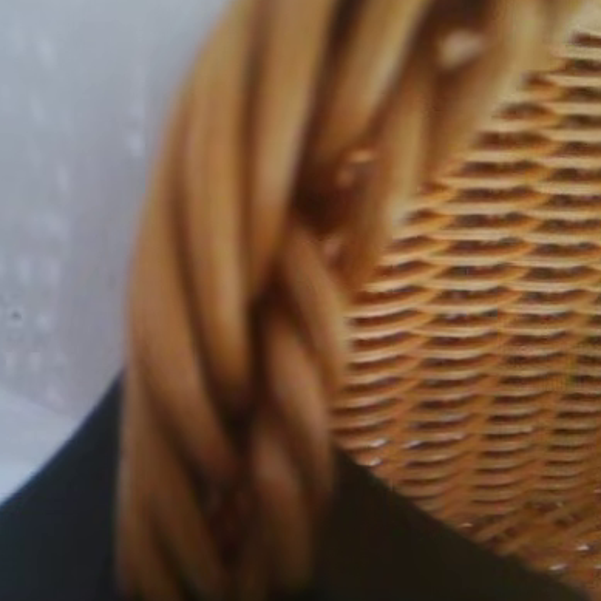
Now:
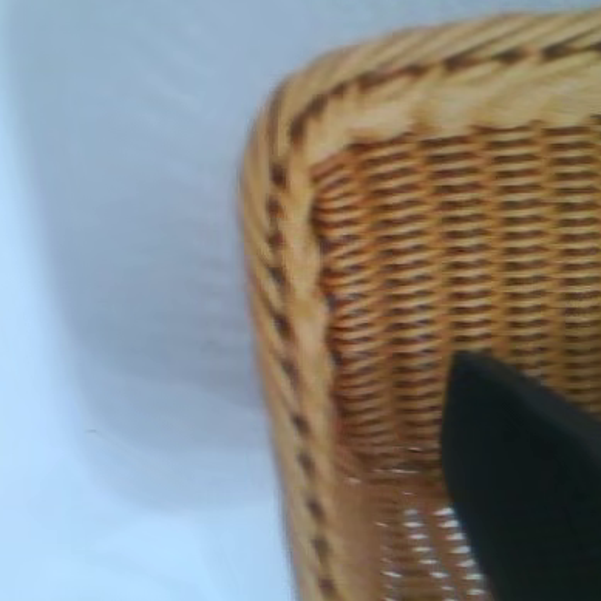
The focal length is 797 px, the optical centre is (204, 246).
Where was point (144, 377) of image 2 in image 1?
out of view
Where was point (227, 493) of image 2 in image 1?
hidden
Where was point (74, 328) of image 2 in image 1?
out of view
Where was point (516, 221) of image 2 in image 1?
[572, 177]
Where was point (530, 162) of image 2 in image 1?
out of view
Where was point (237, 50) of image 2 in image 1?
out of view
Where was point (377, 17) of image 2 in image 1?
out of view
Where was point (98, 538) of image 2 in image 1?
out of view
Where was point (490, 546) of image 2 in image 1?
on the gripper
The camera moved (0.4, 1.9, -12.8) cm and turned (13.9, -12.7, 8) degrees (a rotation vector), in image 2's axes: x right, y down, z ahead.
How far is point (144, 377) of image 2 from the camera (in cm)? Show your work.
Match in image 1: out of view, so can't triangulate
Estimated depth ≈ 28.0 cm
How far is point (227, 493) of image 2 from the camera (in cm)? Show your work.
Match in image 1: hidden, so can't triangulate
Estimated depth ≈ 29.4 cm
